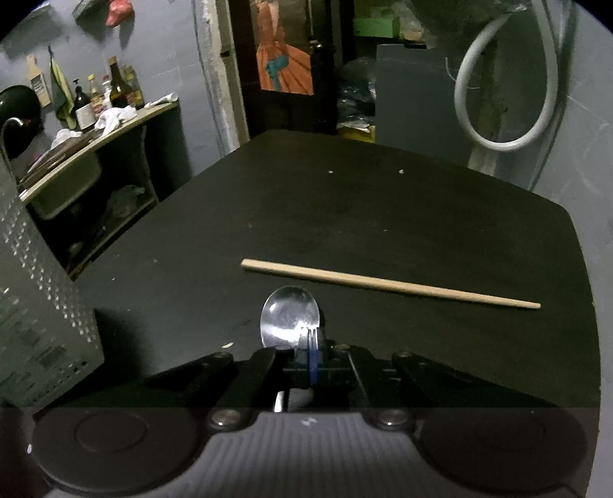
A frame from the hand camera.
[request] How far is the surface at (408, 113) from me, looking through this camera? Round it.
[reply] 0.86m
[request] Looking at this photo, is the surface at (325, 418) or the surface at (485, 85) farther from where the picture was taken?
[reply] the surface at (485, 85)
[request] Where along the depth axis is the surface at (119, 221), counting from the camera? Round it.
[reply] 0.98m
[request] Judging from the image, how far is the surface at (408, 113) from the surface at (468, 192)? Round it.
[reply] 0.75m
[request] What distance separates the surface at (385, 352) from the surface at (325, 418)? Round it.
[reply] 0.12m
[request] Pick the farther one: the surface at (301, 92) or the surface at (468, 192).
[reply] the surface at (301, 92)
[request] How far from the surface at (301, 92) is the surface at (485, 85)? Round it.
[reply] 1.26m
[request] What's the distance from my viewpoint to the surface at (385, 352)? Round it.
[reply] 0.17m
